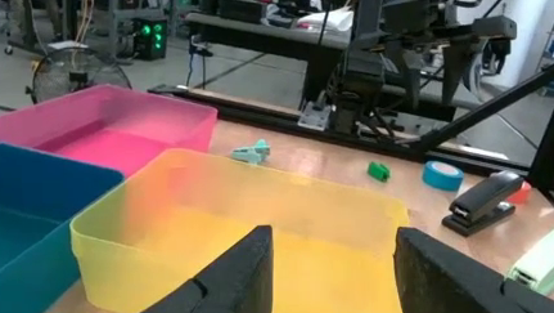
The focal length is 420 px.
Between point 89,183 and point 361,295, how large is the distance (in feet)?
0.89

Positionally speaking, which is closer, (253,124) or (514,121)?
(253,124)

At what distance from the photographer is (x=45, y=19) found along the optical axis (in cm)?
428.3

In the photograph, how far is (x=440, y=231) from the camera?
1.681ft

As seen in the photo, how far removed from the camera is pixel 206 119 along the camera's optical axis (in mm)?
611

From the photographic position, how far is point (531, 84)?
2.184 ft

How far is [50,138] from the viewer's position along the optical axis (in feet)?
1.75

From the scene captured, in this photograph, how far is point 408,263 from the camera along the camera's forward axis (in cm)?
9.3

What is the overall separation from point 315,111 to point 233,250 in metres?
0.77

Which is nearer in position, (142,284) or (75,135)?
(142,284)

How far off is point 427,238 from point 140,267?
0.756ft

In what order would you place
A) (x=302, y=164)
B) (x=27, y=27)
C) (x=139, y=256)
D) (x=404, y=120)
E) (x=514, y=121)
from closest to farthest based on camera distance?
(x=139, y=256)
(x=302, y=164)
(x=404, y=120)
(x=514, y=121)
(x=27, y=27)

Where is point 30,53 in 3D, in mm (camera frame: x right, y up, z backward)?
(-2527, 1053, -4360)

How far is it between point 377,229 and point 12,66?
14.237 feet

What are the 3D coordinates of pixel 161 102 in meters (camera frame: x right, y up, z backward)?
(-0.169, 0.079, -0.618)

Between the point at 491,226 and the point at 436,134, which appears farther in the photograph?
the point at 436,134

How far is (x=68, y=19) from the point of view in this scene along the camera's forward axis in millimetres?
4044

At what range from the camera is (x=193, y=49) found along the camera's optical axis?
118.5cm

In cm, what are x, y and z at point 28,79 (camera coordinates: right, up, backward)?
(-211.2, 65.6, -362.2)

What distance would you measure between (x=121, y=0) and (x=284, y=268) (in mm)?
4783

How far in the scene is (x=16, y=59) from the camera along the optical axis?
13.454 ft

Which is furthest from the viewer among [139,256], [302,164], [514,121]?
[514,121]

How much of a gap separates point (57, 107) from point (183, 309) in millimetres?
548
